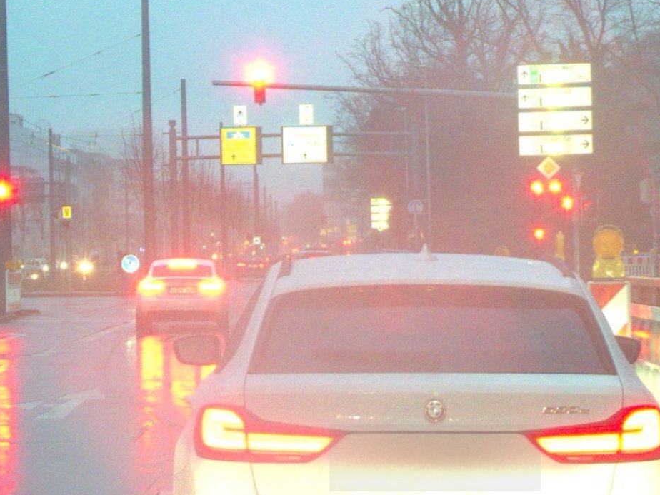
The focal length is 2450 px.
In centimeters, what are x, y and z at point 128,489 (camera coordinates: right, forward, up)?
(-63, 773, -76)

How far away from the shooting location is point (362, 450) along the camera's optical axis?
305 inches

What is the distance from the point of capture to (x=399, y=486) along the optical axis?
773 centimetres

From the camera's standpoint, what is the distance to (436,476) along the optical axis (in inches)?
306

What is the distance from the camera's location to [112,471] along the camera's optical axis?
304 inches

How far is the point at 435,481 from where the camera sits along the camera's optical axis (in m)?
7.73

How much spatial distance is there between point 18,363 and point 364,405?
1.10 metres

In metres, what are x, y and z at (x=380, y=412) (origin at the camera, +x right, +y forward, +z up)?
(0.16, 7.74, -0.52)

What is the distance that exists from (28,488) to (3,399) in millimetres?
363

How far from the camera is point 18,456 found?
303 inches

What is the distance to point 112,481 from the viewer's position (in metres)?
7.74

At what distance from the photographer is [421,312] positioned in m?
7.85

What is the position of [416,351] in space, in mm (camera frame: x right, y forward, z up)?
(276, 7782, -328)

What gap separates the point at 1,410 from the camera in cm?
769
